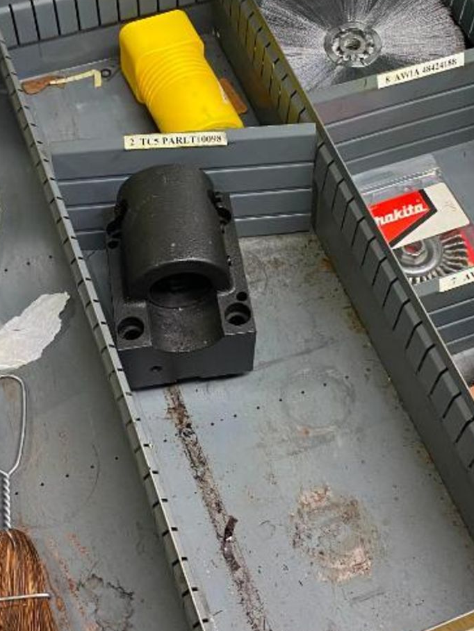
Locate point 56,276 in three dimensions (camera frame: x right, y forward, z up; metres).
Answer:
(-0.22, 1.20, 0.05)

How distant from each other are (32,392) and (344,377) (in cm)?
36

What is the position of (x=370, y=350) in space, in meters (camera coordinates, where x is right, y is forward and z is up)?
(0.16, 1.17, -0.04)

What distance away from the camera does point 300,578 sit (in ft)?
3.43

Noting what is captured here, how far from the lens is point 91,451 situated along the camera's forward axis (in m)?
1.09

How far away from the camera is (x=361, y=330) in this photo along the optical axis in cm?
119

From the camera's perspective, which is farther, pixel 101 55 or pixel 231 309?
pixel 101 55

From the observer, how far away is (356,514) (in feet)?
3.54

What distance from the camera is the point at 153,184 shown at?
1.07 metres

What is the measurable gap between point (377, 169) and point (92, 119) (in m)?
0.40

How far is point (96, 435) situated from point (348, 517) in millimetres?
293

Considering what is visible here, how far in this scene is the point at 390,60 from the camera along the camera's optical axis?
4.18ft

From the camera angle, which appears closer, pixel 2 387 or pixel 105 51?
pixel 2 387

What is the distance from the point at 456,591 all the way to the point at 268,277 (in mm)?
433

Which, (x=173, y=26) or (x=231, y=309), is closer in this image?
(x=231, y=309)

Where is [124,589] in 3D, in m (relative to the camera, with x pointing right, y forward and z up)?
(-0.12, 1.03, -0.28)

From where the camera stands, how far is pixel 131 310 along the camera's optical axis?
1065 millimetres

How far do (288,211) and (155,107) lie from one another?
0.22 metres

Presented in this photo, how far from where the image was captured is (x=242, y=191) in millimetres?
1188

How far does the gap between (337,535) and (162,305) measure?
12.5 inches

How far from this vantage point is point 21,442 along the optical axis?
43.0 inches
